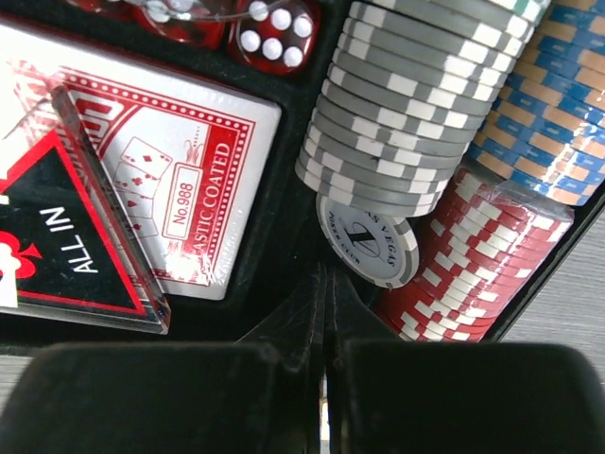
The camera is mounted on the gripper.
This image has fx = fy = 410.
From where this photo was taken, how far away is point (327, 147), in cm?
9.5 centimetres
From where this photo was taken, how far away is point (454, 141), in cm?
8.8 centimetres
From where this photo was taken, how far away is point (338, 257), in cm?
14.5 centimetres
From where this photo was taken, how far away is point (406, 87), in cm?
8.1 centimetres
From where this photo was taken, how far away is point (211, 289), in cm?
12.9 centimetres
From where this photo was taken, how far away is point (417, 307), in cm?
12.5 centimetres
